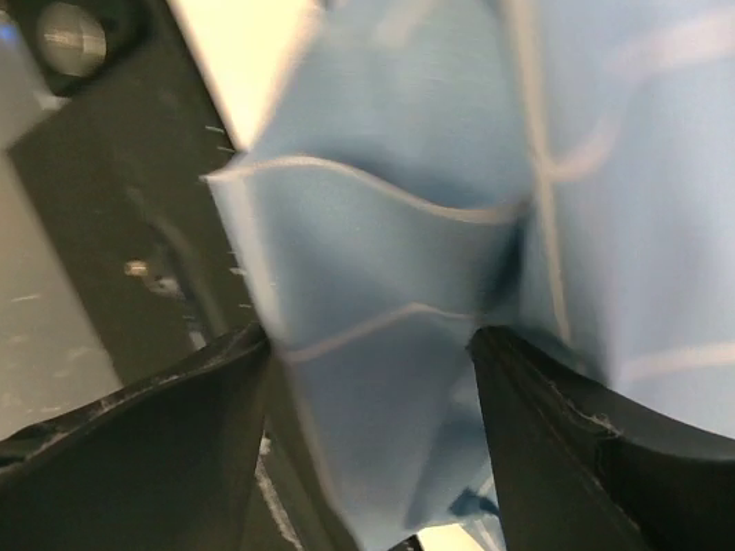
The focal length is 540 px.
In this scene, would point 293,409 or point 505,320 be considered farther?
point 293,409

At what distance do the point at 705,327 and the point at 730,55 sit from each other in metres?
0.082

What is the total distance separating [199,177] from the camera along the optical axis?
0.805 feet

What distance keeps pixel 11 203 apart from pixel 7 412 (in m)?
0.148

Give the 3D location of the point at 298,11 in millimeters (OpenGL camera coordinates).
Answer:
(-27, 102, -206)

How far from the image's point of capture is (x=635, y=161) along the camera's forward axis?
0.496ft

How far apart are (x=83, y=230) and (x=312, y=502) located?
7.20 inches

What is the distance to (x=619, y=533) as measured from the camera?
0.064 m

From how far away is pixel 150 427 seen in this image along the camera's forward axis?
7.9 centimetres

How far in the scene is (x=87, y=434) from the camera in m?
0.073

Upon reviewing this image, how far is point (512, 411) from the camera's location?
11.3 centimetres

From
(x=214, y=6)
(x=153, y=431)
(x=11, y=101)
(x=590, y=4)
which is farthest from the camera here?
(x=11, y=101)

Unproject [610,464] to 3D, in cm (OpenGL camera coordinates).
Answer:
(3.0, -2.4, -6.7)

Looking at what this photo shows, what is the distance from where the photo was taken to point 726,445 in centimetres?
6.8

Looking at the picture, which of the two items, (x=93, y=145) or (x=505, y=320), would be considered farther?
(x=93, y=145)

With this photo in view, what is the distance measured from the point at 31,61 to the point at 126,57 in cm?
5.6

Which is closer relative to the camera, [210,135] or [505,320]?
[505,320]

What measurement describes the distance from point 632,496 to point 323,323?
86mm

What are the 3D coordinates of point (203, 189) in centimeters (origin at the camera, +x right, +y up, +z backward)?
(-7.4, 3.9, -24.6)

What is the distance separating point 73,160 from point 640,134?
258mm

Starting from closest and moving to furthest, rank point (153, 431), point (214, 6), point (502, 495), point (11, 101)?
point (153, 431)
point (502, 495)
point (214, 6)
point (11, 101)

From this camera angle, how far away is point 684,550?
2.21 inches

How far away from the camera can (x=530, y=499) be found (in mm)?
101
